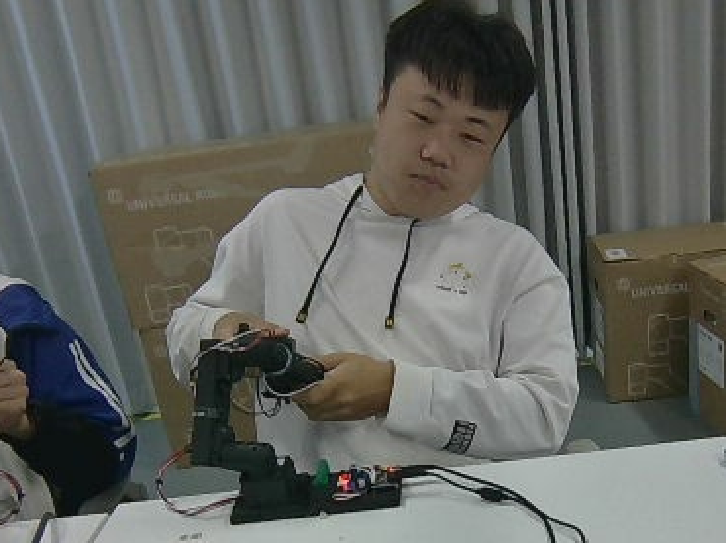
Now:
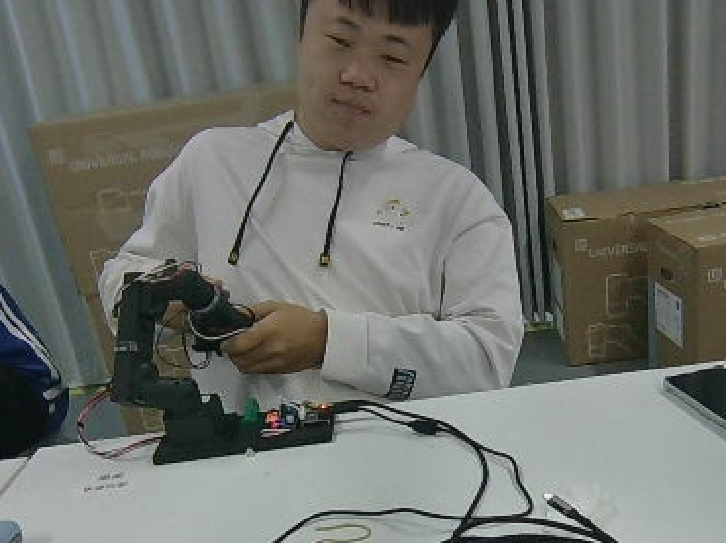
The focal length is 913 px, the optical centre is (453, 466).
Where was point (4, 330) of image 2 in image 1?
[80, 379]
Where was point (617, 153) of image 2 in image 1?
[659, 194]
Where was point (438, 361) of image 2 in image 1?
[497, 416]
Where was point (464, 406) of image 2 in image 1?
[528, 472]
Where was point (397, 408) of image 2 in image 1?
[463, 473]
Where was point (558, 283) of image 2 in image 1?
[598, 320]
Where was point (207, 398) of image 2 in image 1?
[281, 461]
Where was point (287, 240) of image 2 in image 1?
[355, 303]
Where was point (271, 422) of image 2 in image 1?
[343, 485]
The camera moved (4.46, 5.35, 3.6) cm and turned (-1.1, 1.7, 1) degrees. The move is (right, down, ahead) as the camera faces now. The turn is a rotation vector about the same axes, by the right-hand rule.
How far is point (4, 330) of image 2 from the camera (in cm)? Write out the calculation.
Match in image 1: (80, 379)
Lens distortion: small
With the camera's turn undone = (80, 379) rotated by (1.1, -1.7, -1) degrees = (46, 367)
Shift in x = 46 - 4 = 42 px
Pixels from centre = 46 - 453 = -407 px
Depth = (focal length * move right - pixels from centre * move ahead) / shift = (913 * 4.46 - (-407) * 3.6) / 42 = (4071.98 - (-1465.2)) / 42 = 5537.18 / 42 = 131.8 cm
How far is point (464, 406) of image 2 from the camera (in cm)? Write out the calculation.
Match in image 1: (528, 472)
Lens distortion: small
With the camera's turn undone = (528, 472) rotated by (1.1, -1.7, -1) degrees = (501, 453)
Shift in y = 453 - 406 = 47 px
Pixels from centre = 453 - 466 = -13 px
Depth = (focal length * move down - pixels from centre * move ahead) / shift = (913 * 5.35 - (-13) * 3.6) / 47 = (4884.55 - (-46.8)) / 47 = 4931.35 / 47 = 104.9 cm
